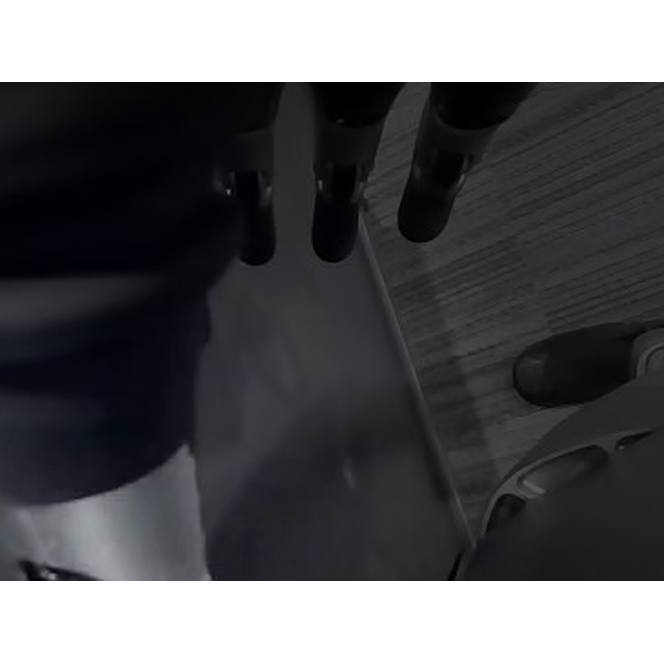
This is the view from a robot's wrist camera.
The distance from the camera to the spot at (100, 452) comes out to 0.052 m.
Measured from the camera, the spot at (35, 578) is 0.058 m away.
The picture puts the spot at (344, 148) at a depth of 0.131 m.
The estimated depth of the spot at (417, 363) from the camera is 0.605 m.
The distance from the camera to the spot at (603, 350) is 0.537 m.
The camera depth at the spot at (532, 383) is 0.559 m.
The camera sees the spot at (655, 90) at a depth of 0.560 m.
